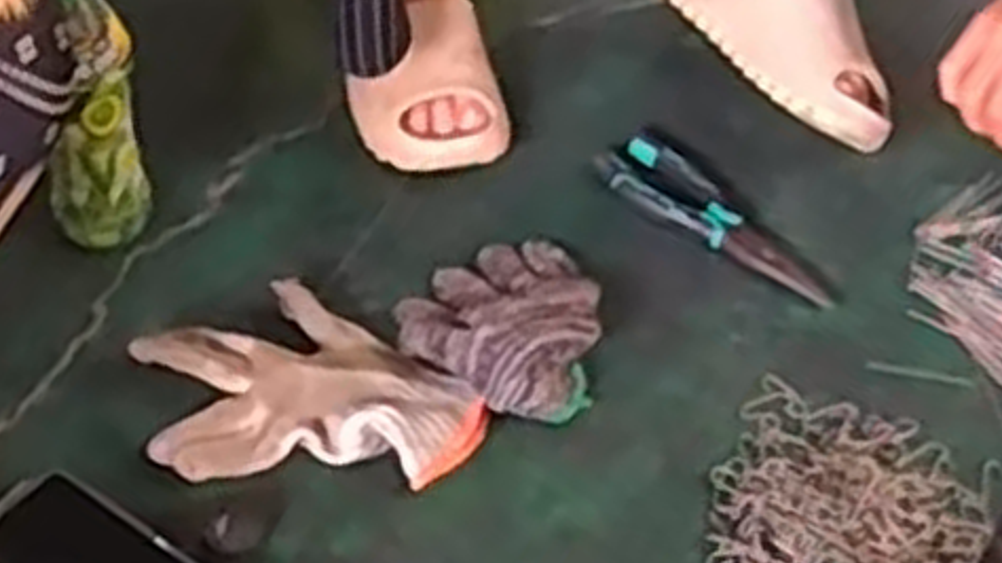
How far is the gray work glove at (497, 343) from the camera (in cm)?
101.9
